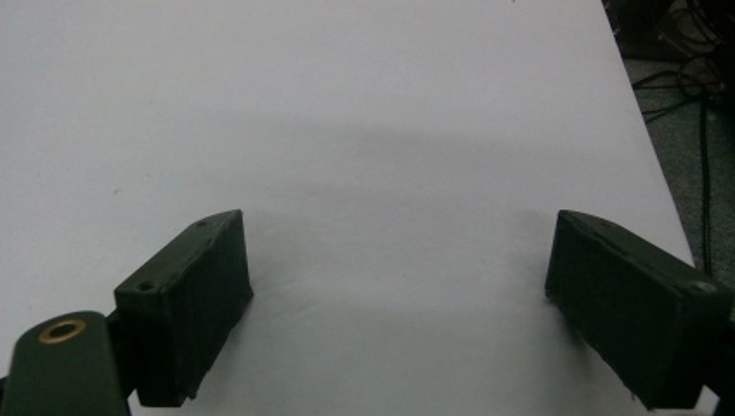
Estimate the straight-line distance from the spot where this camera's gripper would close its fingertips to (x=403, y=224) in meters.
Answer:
0.006

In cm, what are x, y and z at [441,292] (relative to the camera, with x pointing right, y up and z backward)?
(2.1, -2.3, -10.6)

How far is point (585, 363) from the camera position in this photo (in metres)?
0.089

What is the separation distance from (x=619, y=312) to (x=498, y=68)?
0.110m

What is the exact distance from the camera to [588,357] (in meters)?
0.088

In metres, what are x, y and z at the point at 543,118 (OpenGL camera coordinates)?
(0.065, 0.033, -0.138)

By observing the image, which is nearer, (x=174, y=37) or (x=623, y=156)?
(x=623, y=156)

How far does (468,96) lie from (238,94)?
0.088 m

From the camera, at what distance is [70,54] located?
15.3 centimetres

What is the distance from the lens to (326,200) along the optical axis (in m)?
0.120

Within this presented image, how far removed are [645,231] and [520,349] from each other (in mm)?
56

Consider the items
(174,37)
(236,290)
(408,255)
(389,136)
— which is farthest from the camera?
(174,37)

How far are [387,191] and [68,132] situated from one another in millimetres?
116

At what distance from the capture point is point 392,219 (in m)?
0.117

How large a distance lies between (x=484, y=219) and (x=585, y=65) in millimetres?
88

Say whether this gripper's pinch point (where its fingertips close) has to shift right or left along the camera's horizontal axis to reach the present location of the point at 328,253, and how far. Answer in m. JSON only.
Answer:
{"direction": "left", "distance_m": 0.020}

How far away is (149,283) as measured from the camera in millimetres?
62

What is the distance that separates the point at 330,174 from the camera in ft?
0.411

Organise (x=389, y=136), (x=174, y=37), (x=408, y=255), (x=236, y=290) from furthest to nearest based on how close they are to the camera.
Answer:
(x=174, y=37)
(x=389, y=136)
(x=408, y=255)
(x=236, y=290)

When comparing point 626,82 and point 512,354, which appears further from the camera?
point 626,82

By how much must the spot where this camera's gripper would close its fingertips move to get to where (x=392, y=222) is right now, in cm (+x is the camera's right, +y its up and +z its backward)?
(-0.1, 0.4, -0.4)

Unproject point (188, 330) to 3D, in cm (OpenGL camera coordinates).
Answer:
(-3.1, -2.1, -6.6)

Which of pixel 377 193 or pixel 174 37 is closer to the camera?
pixel 377 193

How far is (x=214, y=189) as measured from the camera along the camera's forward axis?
0.400 feet

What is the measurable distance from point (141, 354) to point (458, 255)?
8.2 centimetres

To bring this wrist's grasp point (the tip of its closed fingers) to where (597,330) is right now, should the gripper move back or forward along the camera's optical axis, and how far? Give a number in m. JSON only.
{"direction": "back", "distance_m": 0.035}

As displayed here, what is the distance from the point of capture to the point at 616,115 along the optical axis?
5.50 inches
